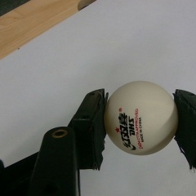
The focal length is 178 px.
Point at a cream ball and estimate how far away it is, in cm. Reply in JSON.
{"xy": [142, 119], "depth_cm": 8.1}
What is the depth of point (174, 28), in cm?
29.9
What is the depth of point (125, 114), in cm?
8.3
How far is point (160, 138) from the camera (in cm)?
8.4
